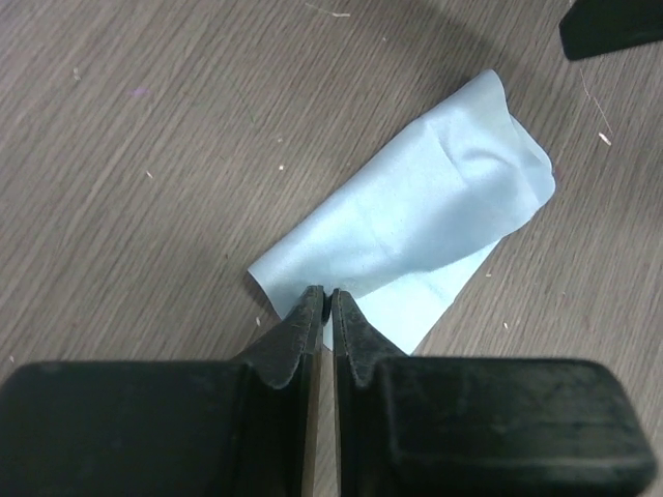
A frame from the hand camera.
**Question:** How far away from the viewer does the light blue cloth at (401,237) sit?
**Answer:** About 0.172 m

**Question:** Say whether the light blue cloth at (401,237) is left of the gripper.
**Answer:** No

